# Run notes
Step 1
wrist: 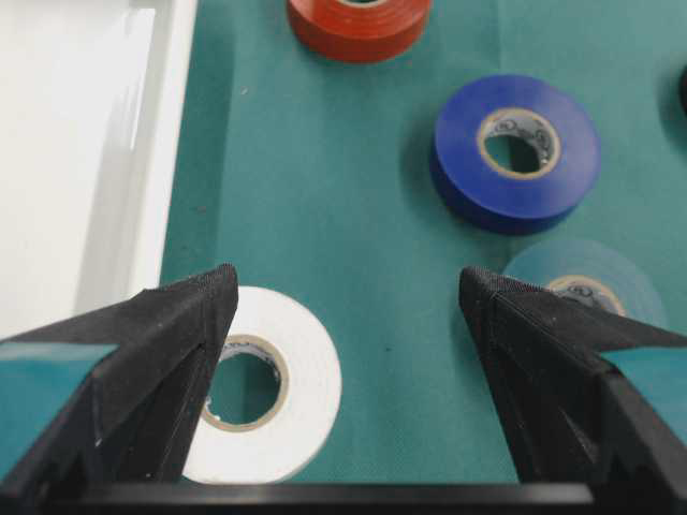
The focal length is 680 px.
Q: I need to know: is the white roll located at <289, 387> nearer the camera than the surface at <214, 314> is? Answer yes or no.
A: No
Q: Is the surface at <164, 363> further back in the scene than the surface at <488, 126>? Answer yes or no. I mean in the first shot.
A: No
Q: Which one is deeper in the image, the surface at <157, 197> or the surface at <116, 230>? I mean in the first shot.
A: The surface at <116, 230>
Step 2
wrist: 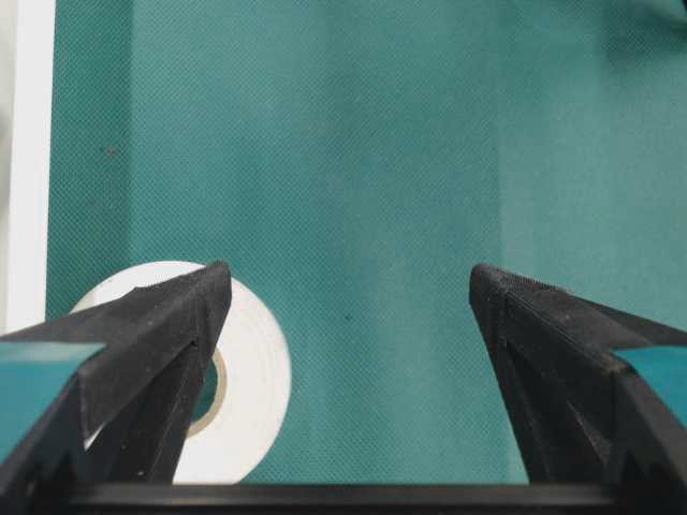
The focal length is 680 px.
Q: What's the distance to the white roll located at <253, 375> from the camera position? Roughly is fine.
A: Approximately 22 cm
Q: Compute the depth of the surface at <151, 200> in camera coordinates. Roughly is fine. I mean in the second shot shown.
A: Approximately 24 cm
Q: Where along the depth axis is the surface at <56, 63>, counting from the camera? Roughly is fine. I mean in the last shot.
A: Approximately 24 cm
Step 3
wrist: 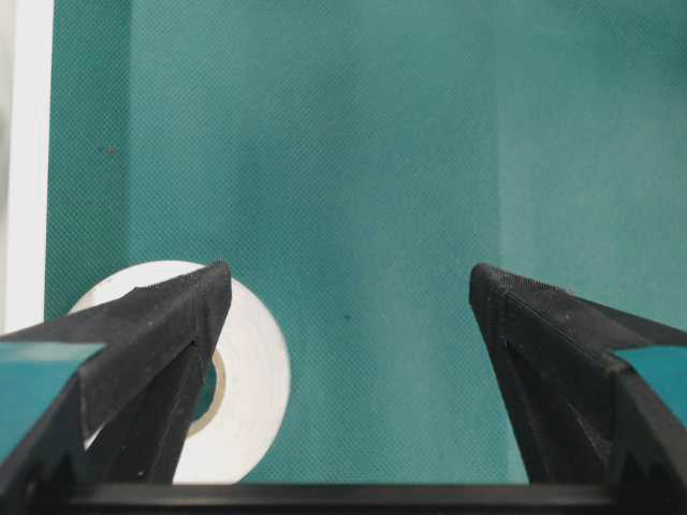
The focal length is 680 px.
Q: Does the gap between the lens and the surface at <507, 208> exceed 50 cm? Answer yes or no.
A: No
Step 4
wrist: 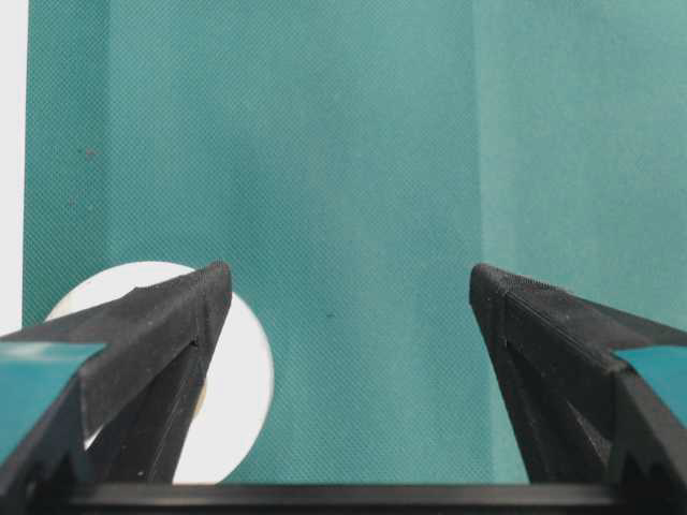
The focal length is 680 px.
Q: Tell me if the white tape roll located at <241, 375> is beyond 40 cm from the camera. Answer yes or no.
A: No
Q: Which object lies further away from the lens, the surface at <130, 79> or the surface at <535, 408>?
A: The surface at <130, 79>
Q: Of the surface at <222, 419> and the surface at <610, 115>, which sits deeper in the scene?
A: The surface at <610, 115>
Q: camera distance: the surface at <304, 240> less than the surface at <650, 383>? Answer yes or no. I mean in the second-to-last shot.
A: No
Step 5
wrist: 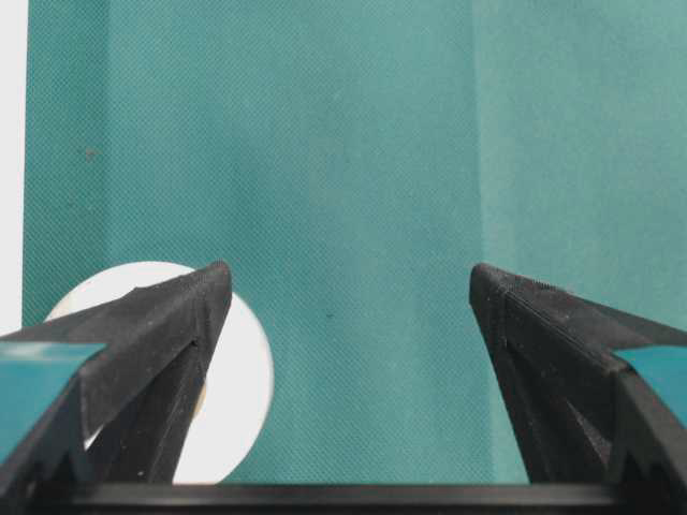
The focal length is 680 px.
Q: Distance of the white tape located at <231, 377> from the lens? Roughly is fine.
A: Approximately 22 cm
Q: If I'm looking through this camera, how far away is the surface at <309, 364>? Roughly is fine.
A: Approximately 24 cm
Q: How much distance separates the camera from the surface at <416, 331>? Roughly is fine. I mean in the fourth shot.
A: Approximately 24 cm
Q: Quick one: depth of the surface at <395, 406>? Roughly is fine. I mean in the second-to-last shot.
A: Approximately 24 cm
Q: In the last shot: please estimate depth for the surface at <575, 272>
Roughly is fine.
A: Approximately 24 cm
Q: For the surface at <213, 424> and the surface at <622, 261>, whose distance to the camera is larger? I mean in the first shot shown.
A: The surface at <622, 261>
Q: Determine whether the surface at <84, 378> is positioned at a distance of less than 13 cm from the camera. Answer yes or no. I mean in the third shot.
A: Yes
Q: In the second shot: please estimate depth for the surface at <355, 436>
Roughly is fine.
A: Approximately 23 cm
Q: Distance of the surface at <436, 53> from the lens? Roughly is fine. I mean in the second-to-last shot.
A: Approximately 25 cm
